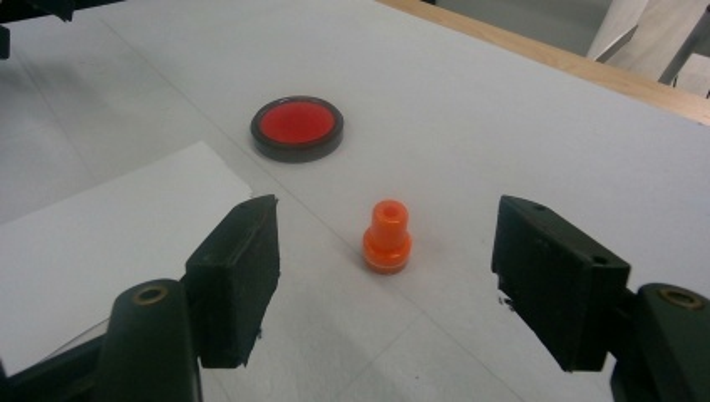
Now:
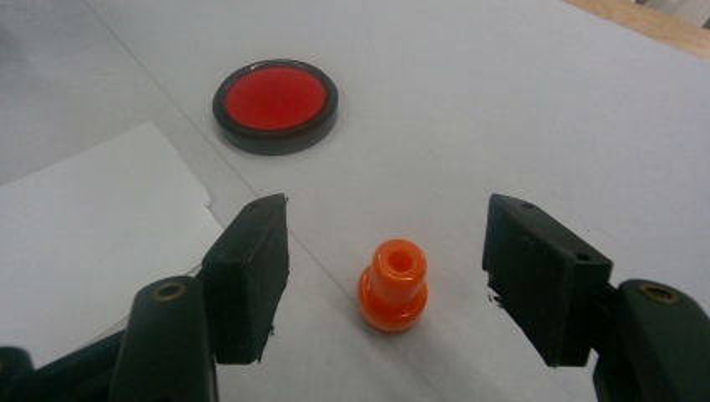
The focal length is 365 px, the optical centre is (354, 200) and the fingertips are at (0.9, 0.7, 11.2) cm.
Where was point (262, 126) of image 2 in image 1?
[288, 141]
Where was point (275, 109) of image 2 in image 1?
[298, 130]
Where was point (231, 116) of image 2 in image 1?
[265, 134]
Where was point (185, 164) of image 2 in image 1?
[230, 169]
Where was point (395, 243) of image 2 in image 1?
[387, 202]
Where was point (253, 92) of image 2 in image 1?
[281, 118]
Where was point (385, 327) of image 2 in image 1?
[383, 266]
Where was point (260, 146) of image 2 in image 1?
[286, 155]
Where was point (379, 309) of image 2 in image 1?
[377, 249]
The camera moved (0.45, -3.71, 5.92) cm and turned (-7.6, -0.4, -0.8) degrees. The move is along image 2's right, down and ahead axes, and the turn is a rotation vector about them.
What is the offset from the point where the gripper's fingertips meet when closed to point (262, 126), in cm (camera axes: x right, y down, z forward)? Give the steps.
Match in image 1: (288, 141)
Lens distortion: small
Corrected for the turn = (288, 141) rotated by (7.6, 0.4, 0.8) degrees = (290, 89)
Parallax in y = 89 - 126 = -37 px
Pixels from centre = 89 - 200 = -111 px
Depth = (focal length × move down - pixels from centre × move ahead) / parallax = (365 × (-3.71) - (-111) × 5.92) / (-37) = (-1354.15 - (-657.12)) / (-37) = -697.03 / (-37) = 18.8 cm
Right of the camera = (x - centre x) × depth / focal length = (262 - 354) × 18.8 / 365 = -4.7 cm
Down from the camera = (y - centre y) × depth / focal length = (126 - 200) × 18.8 / 365 = -3.8 cm
Offset = (right, down, depth) - fingertips = (-4.7, -3.8, 18.8) - (0.9, 0.7, 11.2) = (-5.6, -4.5, 7.6) cm
Would the fingertips close on that exact spot? no
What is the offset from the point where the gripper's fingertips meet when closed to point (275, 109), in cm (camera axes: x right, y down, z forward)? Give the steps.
Match in image 1: (298, 130)
Lens distortion: small
Corrected for the turn = (298, 130) rotated by (7.6, 0.4, 0.8) degrees = (300, 77)
Parallax in y = 77 - 109 = -32 px
Pixels from centre = 77 - 200 = -123 px
Depth = (focal length × move down - pixels from centre × move ahead) / parallax = (365 × (-3.71) - (-123) × 5.92) / (-32) = (-1354.15 - (-728.16)) / (-32) = -625.99 / (-32) = 19.6 cm
Right of the camera = (x - centre x) × depth / focal length = (275 - 354) × 19.6 / 365 = -4.2 cm
Down from the camera = (y - centre y) × depth / focal length = (109 - 200) × 19.6 / 365 = -4.9 cm
Offset = (right, down, depth) - fingertips = (-4.2, -4.9, 19.6) - (0.9, 0.7, 11.2) = (-5.1, -5.6, 8.4) cm
Would the fingertips close on that exact spot? no
